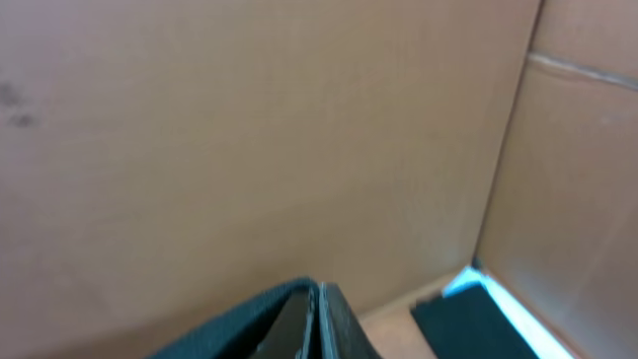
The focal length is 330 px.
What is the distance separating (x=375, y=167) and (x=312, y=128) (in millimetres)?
125

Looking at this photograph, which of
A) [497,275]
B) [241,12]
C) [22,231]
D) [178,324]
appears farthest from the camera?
[497,275]

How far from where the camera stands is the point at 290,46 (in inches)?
12.93

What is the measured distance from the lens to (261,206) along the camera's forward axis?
1.391ft

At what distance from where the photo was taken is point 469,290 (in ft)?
2.179

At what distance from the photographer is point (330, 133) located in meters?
0.406

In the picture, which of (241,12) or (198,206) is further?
(198,206)

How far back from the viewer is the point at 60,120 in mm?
283

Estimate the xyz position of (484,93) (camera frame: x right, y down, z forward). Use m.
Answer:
(0.240, -0.124, 0.475)

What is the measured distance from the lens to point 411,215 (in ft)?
1.850

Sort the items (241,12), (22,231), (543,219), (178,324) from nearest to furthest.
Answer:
(241,12) < (22,231) < (178,324) < (543,219)

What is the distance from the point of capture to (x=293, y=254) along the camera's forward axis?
0.497 meters

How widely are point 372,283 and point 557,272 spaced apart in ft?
1.026

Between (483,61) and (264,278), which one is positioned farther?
(264,278)

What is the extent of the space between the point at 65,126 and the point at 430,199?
0.505 metres

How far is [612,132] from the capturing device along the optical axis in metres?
0.409

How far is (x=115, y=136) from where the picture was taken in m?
0.308

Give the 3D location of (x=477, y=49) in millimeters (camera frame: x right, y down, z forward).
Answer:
(206, -169, 426)

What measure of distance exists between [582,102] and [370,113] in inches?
11.11

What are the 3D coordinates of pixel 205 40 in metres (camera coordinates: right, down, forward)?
(-0.103, -0.126, 0.296)

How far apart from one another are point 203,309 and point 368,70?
407 millimetres

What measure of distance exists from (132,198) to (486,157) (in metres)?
0.533

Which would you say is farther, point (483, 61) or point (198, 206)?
point (483, 61)
